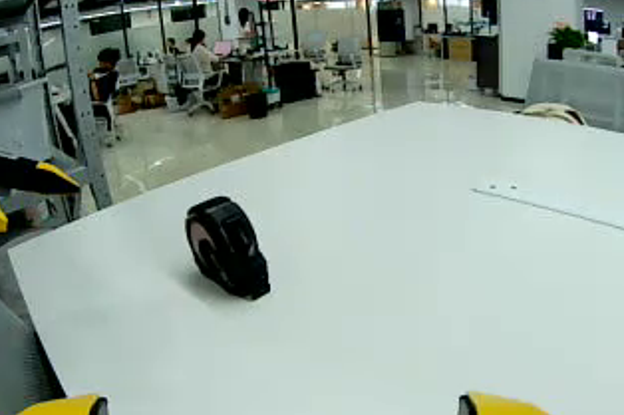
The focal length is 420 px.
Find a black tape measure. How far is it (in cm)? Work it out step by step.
Location: (219, 229)
Edges: (206, 200), (245, 296)
Apparent size = sqrt((245 - 206)**2 + (296 - 200)**2) = 104 px
Real size ~ 10.0 cm
Distance = focal length * real size / apparent size = 420 * 10.0 / 104 = 40.4 cm
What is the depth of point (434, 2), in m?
5.40
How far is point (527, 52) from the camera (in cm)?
438.5
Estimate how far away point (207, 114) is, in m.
5.23
